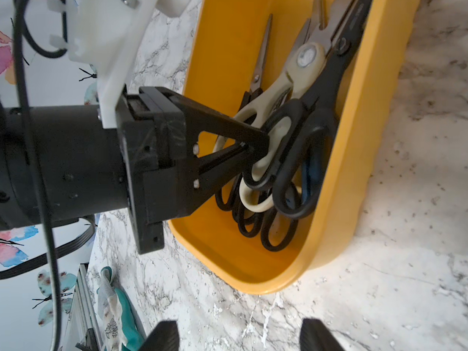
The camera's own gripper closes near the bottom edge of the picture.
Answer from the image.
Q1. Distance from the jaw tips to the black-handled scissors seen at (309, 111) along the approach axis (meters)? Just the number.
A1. 0.097

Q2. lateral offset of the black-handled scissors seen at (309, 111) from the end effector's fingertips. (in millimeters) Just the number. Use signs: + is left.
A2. -46

